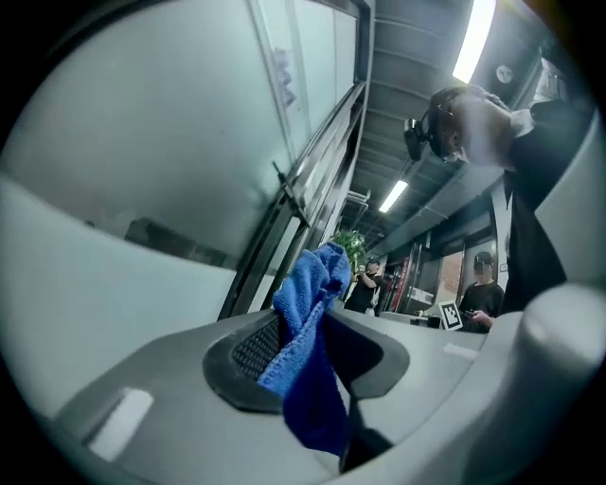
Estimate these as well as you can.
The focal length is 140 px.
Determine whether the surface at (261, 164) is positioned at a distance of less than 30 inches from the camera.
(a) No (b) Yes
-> (b) Yes
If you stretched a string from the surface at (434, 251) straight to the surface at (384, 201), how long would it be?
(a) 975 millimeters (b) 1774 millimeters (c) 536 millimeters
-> (b) 1774 millimeters
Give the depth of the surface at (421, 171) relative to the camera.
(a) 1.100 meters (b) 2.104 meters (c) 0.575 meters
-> (b) 2.104 meters
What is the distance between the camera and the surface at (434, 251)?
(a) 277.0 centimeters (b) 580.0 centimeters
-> (a) 277.0 centimeters
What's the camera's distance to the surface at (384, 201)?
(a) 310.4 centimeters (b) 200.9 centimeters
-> (a) 310.4 centimeters
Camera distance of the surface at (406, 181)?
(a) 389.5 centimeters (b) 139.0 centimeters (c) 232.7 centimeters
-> (c) 232.7 centimeters
